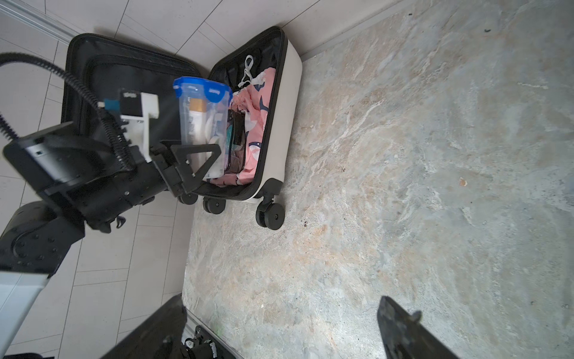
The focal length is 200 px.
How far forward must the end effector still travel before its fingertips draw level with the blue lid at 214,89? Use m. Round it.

Approximately 0.30 metres

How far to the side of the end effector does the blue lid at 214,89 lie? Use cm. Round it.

10 centimetres left

